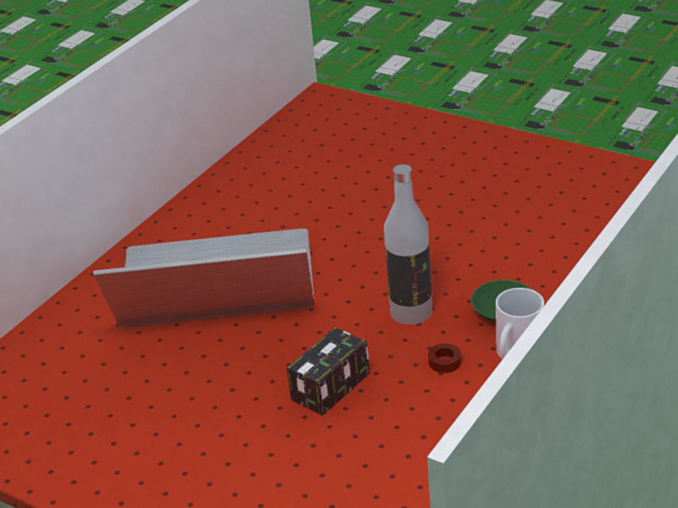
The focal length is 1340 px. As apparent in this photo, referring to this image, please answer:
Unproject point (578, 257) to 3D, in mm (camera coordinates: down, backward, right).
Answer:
(7, -2487, 445)

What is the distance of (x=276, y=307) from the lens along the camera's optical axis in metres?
2.42

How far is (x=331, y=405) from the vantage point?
2.20 m

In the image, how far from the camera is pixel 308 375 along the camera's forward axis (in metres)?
2.17

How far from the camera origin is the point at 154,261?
2569mm

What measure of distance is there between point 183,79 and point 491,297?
0.79m

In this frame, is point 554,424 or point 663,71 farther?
point 663,71

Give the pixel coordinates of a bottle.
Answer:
(408, 254)

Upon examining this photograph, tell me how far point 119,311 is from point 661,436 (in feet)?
3.17

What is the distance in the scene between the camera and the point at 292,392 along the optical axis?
2214 millimetres

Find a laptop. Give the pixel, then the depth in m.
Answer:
(210, 278), 2.283 m

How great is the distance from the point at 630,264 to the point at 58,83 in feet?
11.05

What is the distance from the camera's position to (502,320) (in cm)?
222.2

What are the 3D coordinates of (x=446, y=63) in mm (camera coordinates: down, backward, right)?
(-672, -4730, 379)

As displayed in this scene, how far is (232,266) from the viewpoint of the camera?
2.25 meters

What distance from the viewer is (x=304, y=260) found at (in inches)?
88.69

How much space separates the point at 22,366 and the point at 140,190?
0.48 m

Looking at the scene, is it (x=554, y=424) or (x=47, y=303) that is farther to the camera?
(x=47, y=303)

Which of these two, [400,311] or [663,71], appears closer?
[400,311]
